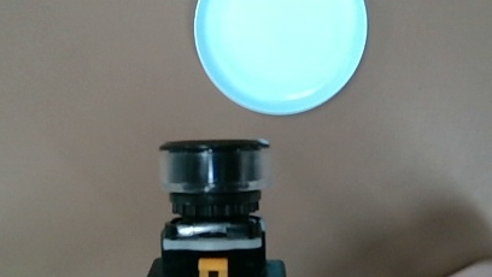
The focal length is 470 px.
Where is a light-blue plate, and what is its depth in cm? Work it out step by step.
Location: (280, 12)
Opposite edges: (195, 26), (367, 26)
Size in pixels = 367 - 195 = 172 px
Real size: about 18.4 cm
Depth = focal length * real size / size in pixels = 470 * 18.4 / 172 = 50.3 cm
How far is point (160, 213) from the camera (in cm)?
58.5
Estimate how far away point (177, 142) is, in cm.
14.9
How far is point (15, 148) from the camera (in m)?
0.578
